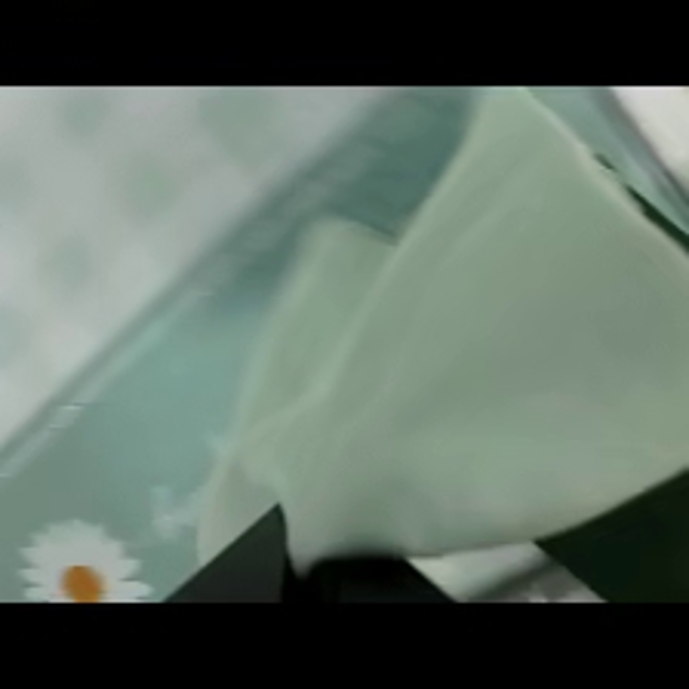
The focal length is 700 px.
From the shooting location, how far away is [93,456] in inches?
21.85

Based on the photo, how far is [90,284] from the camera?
52.3cm

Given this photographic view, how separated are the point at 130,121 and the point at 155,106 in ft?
0.070

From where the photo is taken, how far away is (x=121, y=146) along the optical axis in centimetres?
49.2

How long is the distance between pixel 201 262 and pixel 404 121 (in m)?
0.165

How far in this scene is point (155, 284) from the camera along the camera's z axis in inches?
20.01

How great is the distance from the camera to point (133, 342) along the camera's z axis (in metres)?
0.523

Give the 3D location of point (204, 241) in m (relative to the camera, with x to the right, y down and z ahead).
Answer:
(-0.066, -0.098, 0.490)

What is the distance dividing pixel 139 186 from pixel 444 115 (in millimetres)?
212

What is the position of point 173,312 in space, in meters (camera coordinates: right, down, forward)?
(-0.090, -0.051, 0.509)

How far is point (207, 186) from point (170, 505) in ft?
0.791

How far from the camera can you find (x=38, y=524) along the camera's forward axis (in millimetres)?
584

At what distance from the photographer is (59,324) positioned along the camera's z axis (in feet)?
1.764

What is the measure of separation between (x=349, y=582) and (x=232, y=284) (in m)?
0.368

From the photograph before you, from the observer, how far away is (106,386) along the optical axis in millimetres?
537

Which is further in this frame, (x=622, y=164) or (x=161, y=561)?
(x=161, y=561)

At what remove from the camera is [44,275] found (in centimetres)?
53.3

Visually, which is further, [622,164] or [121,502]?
[121,502]

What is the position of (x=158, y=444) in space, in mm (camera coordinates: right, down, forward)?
(-107, 47, 536)

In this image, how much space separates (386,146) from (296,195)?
6.5 centimetres
